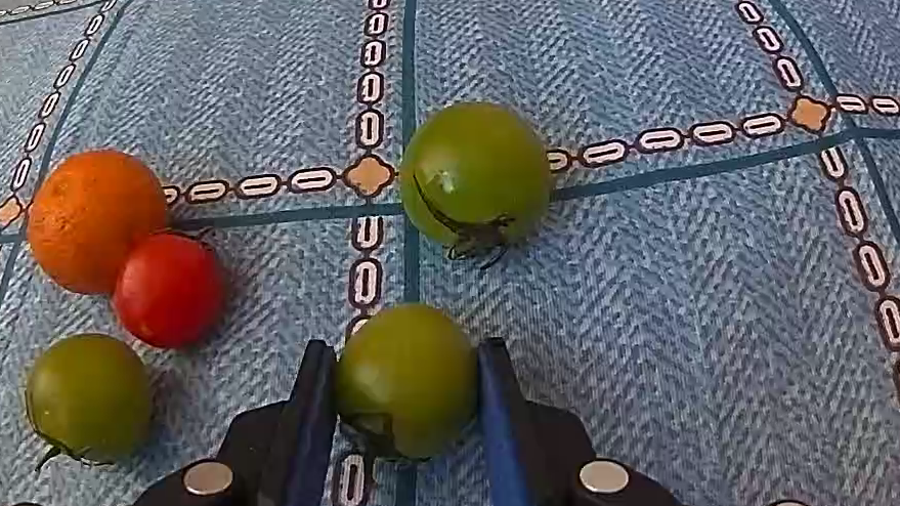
How wide is the green tomato at (409, 374), so I know how far to open the claw? (in inches)
About 1.1 in.
Please give distance of the blue checked bedcover at (858, 249) from the green tomato at (409, 374). (in inches)
About 4.5 in.
How much distance separates the camera from the blue checked bedcover at (858, 249)? (in inches)
About 5.0 in.
Out of the green tomato at (409, 374) and the red tomato at (169, 287), which one is the farther away?
The red tomato.
